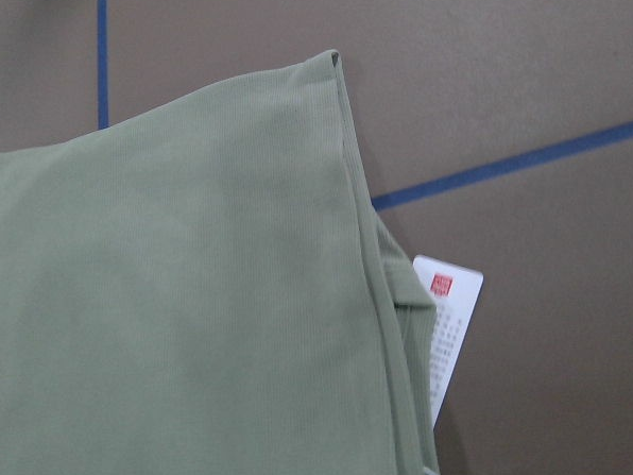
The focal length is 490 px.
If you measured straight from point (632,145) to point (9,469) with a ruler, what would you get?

0.433 metres

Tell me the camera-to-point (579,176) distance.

0.273 metres

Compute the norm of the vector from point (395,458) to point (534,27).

0.274 metres

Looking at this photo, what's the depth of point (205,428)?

0.291 metres

